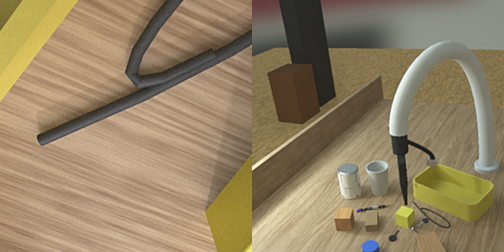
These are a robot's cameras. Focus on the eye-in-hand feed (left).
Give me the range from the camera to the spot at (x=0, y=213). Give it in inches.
It's roughly 7 inches from the lens.

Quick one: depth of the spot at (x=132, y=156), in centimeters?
Looks like 18 centimeters.

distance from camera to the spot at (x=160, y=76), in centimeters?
Around 16 centimeters.

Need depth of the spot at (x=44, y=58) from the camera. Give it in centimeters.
It's roughly 17 centimeters from the lens.

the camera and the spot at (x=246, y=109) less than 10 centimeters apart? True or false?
False

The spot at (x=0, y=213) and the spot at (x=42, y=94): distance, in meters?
Roughly 0.06 meters in a straight line.

